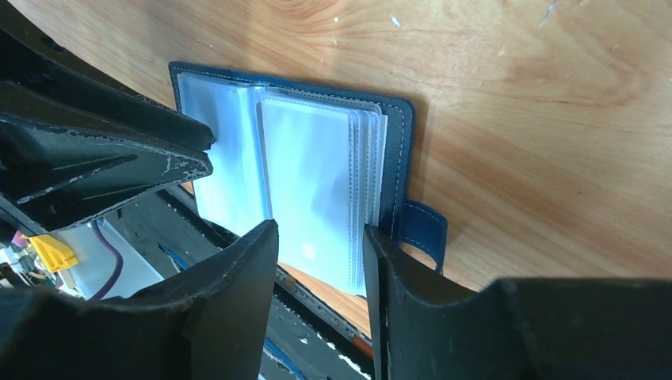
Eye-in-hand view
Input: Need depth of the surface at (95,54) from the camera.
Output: 0.261 m.
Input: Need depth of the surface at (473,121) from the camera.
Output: 0.114 m.
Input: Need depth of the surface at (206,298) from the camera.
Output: 0.069 m.
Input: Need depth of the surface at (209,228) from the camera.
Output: 0.278 m.
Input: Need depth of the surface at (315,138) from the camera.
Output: 0.146 m.
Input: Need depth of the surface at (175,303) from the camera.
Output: 0.060 m.
